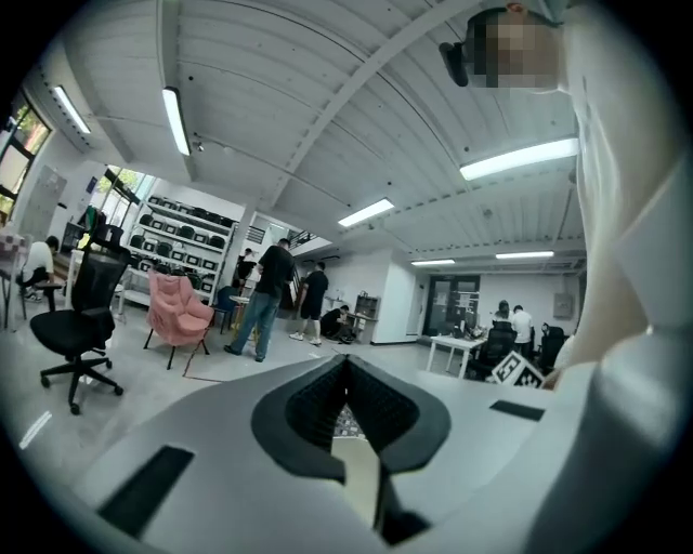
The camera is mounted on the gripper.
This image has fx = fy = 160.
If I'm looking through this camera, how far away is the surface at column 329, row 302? 5602 millimetres
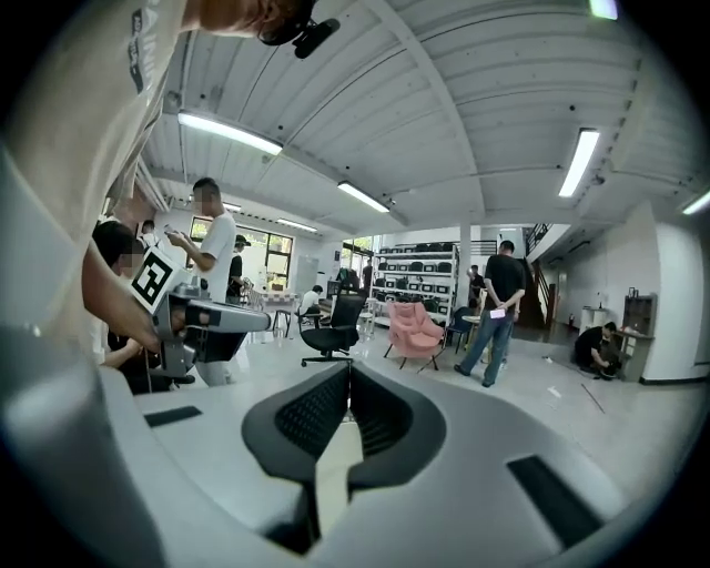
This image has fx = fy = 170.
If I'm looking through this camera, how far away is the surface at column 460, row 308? 2975 millimetres
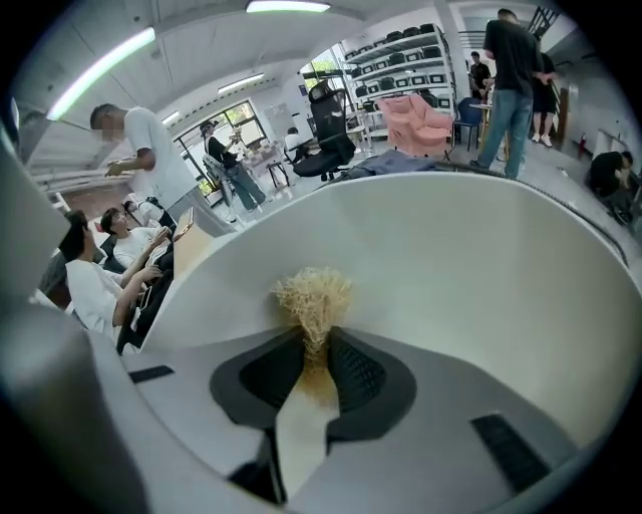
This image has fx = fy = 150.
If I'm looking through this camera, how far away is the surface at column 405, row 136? 1203 millimetres
